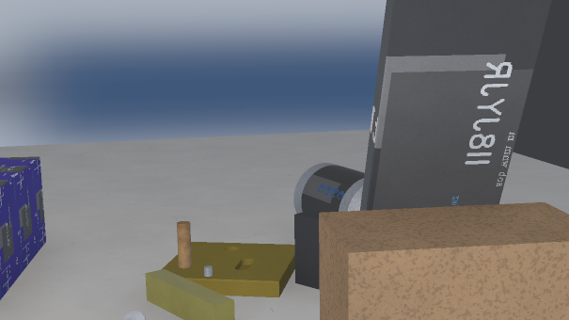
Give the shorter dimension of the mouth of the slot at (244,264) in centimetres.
1.1
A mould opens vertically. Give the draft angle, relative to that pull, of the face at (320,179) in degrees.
48
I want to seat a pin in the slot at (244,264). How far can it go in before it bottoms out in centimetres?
0.5
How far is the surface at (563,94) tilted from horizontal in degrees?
90
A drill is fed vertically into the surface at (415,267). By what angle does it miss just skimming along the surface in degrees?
0
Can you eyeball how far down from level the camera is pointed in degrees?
9
